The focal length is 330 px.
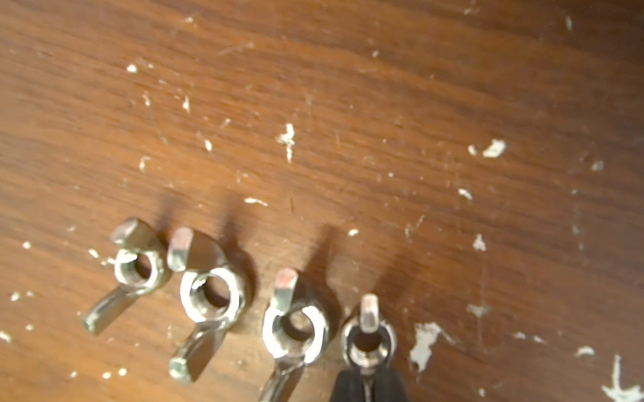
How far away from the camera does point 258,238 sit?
10.7cm

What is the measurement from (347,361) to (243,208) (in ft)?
0.176

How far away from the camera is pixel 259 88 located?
10.5 cm

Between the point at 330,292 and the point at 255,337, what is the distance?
0.094ft

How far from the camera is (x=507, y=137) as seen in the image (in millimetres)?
89

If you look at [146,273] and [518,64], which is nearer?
[518,64]

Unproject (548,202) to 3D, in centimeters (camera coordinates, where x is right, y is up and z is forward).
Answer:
(6.3, 0.0, 8.7)

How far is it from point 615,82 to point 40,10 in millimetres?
179

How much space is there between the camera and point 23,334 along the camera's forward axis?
0.131 m

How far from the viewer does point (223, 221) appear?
0.110 m

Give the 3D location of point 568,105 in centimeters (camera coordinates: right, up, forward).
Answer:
(6.7, 2.4, 8.4)

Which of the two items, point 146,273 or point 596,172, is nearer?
point 596,172

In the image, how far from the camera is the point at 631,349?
0.273 feet

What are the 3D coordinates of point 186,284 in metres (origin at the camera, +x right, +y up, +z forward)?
(-0.041, -0.024, 0.106)

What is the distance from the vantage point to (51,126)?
0.404 feet

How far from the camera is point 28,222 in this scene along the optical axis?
0.419ft

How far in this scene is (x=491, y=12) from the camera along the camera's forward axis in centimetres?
8.8

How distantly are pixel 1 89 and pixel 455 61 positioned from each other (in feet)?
0.501

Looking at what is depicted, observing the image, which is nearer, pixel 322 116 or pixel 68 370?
pixel 322 116

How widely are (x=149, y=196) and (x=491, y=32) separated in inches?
4.51

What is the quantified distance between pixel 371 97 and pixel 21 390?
158 mm
